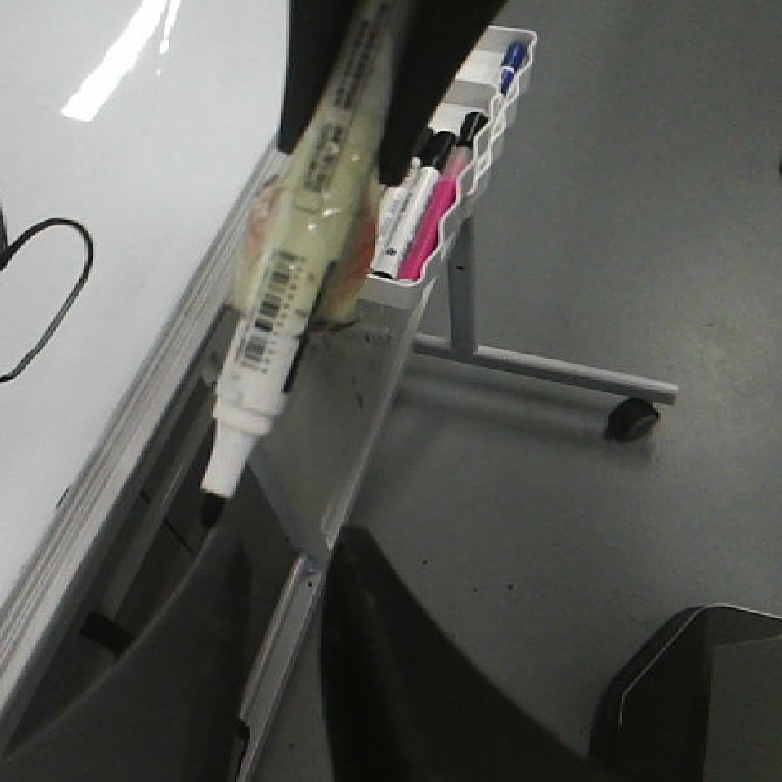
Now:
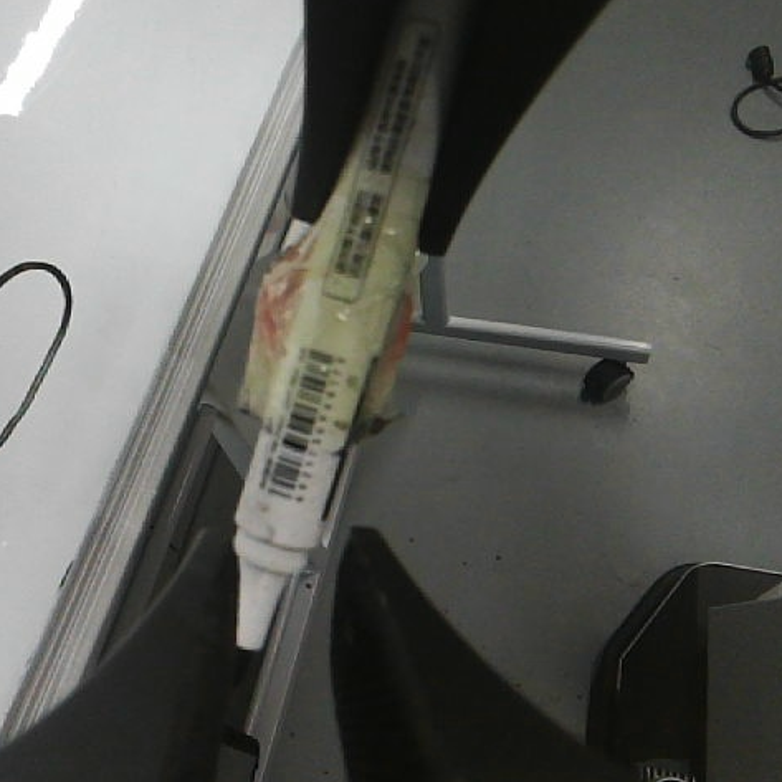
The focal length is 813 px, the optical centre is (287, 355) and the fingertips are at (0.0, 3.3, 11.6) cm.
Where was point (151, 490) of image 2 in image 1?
[147, 432]
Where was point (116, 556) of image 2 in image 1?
[109, 487]
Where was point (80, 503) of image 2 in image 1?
[82, 435]
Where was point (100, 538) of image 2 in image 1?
[97, 468]
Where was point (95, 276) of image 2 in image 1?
[116, 238]
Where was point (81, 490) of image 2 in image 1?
[85, 424]
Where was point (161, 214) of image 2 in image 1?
[181, 191]
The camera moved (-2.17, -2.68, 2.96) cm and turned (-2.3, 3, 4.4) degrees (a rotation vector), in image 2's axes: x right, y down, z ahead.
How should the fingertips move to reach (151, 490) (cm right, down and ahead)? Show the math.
Match in image 1: (147, 432)
Lens distortion: small
Corrected for the turn = (147, 432) rotated by (2.3, -3, -4.4) degrees = (108, 412)
Shift in y = 412 − 490 = -78 px
Pixels from centre = 412 − 355 = 57 px
Depth = (focal length × move down − pixels from centre × move ahead) / shift = (813 × (-2.68) − 57 × 2.96) / (-78) = (-2178.84 − 168.72) / (-78) = -2347.56 / (-78) = 30.1 cm
Right of the camera = (x − centre x) × depth / focal length = (151 − 287) × 30.1 / 813 = -5.0 cm
Down from the camera = (y − centre y) × depth / focal length = (490 − 355) × 30.1 / 813 = 5.0 cm
From the fingertips = (right, down, depth) − fingertips = (-5.0, 5.0, 30.1) − (0.0, 3.3, 11.6) = (-5.0, 1.7, 18.5) cm
Between the fingers? no
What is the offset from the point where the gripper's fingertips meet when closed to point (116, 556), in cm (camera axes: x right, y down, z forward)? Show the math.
Match in image 1: (109, 487)
Lens distortion: small
Corrected for the turn = (109, 487) rotated by (2.3, -3, -4.4) degrees = (75, 470)
Shift in y = 470 − 556 = -86 px
Pixels from centre = 470 − 355 = 115 px
Depth = (focal length × move down − pixels from centre × move ahead) / shift = (813 × (-2.68) − 115 × 2.96) / (-86) = (-2178.84 − 340.4) / (-86) = -2519.24 / (-86) = 29.3 cm
Right of the camera = (x − centre x) × depth / focal length = (116 − 287) × 29.3 / 813 = -6.2 cm
Down from the camera = (y − centre y) × depth / focal length = (556 − 355) × 29.3 / 813 = 7.2 cm
From the fingertips = (right, down, depth) − fingertips = (-6.2, 7.2, 29.3) − (0.0, 3.3, 11.6) = (-6.2, 3.9, 17.7) cm
Between the fingers? no
